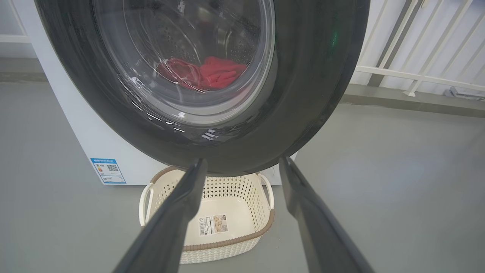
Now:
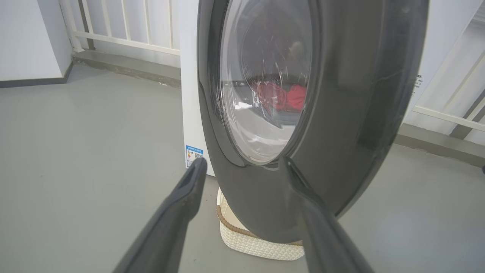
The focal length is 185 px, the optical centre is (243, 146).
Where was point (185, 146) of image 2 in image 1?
[90, 160]
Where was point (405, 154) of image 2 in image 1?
[335, 110]
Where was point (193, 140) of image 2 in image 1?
[96, 152]
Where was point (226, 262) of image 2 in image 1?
out of view
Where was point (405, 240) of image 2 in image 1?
[347, 191]
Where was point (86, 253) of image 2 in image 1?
out of view
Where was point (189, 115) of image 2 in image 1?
[77, 120]
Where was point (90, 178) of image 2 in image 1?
out of view
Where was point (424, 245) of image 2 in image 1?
[363, 191]
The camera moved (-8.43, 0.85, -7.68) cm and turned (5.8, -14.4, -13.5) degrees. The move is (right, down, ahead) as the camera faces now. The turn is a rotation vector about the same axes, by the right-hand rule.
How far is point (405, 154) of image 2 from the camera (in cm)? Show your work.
Same point in image 1: (335, 110)
Lens distortion: small
With the camera's turn undone = (335, 110) rotated by (-5.8, 14.4, 13.5) degrees = (406, 157)
Parallax in y = 157 - 154 = 3 px, too small to triangulate
Depth ≈ 114.7 cm
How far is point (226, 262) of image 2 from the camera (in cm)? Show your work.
Same point in image 1: out of view, so can't triangulate
Depth ≈ 51.0 cm
